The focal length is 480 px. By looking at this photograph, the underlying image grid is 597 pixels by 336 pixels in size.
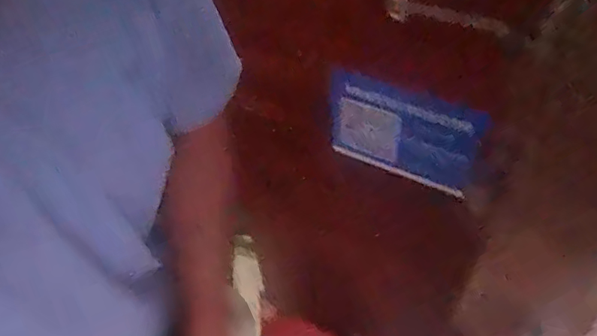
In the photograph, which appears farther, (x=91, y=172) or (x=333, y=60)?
(x=333, y=60)

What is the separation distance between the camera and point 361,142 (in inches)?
26.77

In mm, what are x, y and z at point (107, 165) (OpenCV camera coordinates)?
(-133, -2, 328)

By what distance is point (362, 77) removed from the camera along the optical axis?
1.956 feet

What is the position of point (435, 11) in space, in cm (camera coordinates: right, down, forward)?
(13.3, -15.1, 46.1)

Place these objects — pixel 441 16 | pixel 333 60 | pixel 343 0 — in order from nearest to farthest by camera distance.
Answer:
pixel 441 16 < pixel 343 0 < pixel 333 60

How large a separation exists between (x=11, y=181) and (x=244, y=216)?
50.7 cm

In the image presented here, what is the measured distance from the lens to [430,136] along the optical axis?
60.8cm

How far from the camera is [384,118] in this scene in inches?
24.64

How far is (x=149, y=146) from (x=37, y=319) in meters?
0.145

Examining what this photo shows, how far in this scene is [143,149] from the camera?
37.1 centimetres

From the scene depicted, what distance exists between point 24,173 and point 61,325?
4.78 inches

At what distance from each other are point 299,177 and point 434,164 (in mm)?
218

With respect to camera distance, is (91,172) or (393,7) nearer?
(91,172)

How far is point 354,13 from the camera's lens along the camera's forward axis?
54.1 centimetres

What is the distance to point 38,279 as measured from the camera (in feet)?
0.939

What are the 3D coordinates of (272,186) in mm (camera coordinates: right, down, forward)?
(-42, 28, 756)

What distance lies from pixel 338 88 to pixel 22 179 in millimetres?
432

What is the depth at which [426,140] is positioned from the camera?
61.5 cm

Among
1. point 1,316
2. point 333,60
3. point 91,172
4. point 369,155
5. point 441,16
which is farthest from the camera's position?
point 369,155

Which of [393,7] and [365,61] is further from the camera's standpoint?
[365,61]

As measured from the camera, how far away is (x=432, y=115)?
582 millimetres

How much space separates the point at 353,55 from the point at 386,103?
77mm
